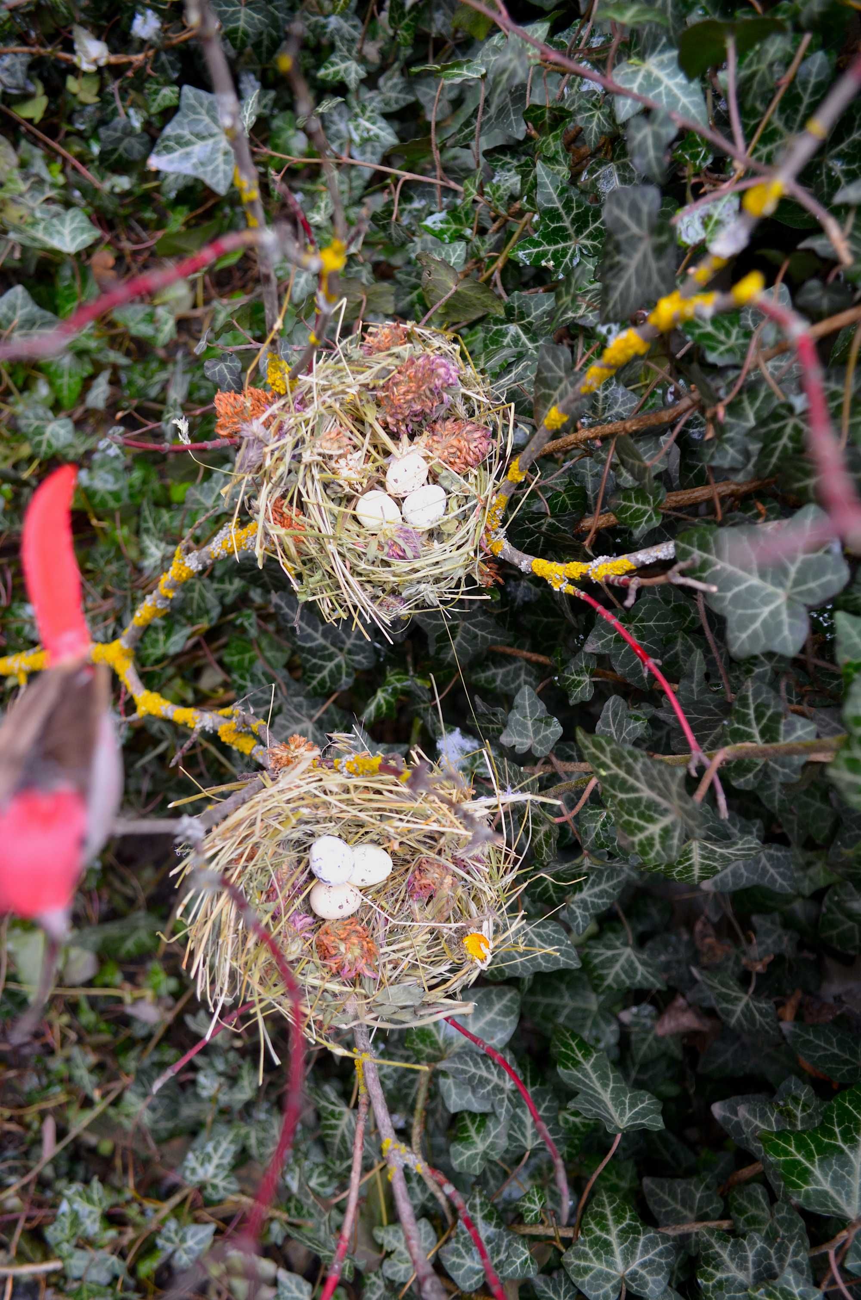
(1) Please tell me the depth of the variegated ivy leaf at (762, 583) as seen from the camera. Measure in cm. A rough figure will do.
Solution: about 36cm
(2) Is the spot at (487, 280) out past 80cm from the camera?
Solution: no
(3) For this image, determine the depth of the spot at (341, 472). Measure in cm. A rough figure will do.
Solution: about 40cm
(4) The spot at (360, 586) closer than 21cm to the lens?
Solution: no
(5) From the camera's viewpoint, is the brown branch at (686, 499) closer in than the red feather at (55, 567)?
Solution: no
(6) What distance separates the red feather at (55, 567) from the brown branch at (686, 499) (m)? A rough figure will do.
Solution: about 0.27m
